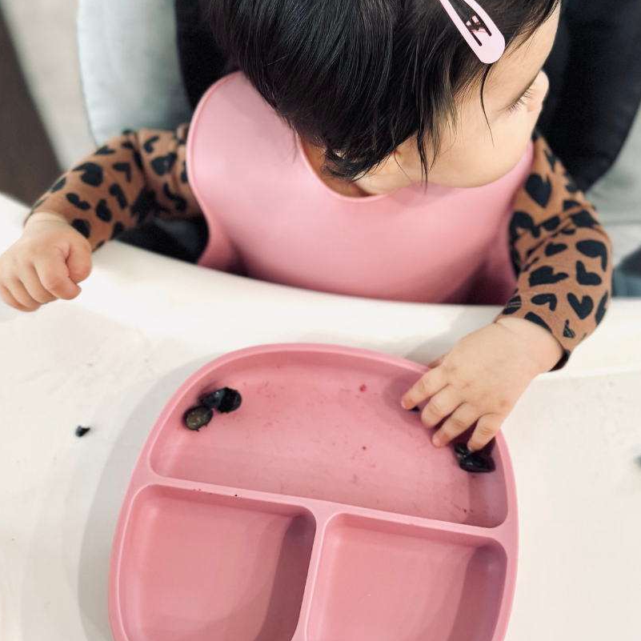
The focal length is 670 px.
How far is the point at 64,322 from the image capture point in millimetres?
585

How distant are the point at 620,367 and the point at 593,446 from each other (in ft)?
0.27

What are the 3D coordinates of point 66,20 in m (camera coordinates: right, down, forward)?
(-0.47, -0.56, 1.30)

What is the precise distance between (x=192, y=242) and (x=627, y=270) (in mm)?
902

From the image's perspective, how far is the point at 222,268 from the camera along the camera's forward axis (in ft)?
2.36

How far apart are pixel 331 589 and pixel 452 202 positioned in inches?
13.7

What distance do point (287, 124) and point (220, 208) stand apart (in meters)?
0.15

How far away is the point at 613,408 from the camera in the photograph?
53 cm

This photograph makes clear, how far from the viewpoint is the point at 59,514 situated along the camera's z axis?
0.49 m

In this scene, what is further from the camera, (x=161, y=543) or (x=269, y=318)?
(x=269, y=318)

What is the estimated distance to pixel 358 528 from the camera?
0.47 m

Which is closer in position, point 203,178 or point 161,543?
point 161,543

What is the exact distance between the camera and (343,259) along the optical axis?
647 millimetres

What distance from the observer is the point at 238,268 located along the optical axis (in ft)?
2.41

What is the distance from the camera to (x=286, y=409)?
528 millimetres

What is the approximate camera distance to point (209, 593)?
0.45m

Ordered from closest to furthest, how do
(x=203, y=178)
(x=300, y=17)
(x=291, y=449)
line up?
(x=300, y=17)
(x=291, y=449)
(x=203, y=178)

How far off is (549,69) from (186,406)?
47cm

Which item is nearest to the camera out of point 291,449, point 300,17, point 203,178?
point 300,17

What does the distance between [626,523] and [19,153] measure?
1.26 metres

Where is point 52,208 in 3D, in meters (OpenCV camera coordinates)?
(-0.24, -0.10, 0.61)

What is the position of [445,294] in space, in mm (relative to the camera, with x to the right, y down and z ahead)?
(131, -28, 698)
